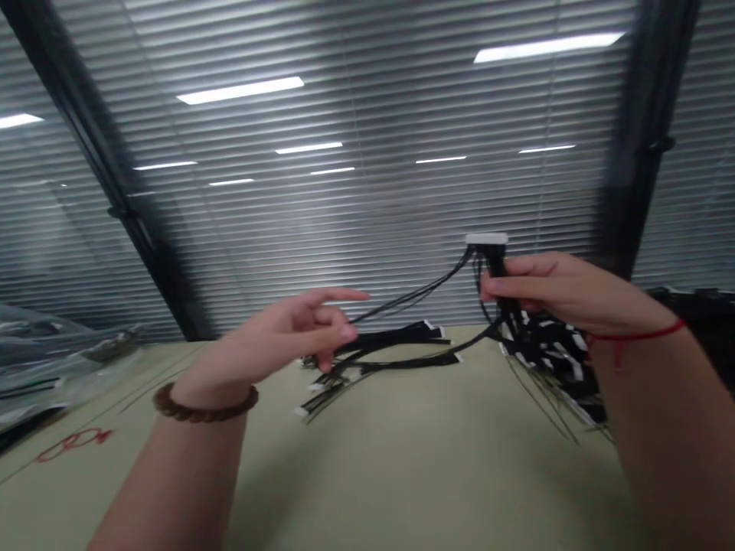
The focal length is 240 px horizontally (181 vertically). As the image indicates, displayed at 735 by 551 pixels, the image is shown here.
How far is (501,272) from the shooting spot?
185 millimetres

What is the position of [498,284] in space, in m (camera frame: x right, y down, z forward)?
(0.099, 0.008, 0.180)

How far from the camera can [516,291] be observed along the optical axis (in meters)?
0.175

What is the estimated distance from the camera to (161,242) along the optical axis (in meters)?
0.585

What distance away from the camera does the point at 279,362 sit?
17.3cm

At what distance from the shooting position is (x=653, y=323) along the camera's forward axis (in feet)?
0.518

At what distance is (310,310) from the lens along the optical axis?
0.689 ft

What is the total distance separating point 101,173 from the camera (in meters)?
0.508

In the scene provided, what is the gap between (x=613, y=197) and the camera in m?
0.516

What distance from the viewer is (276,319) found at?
18.3 cm
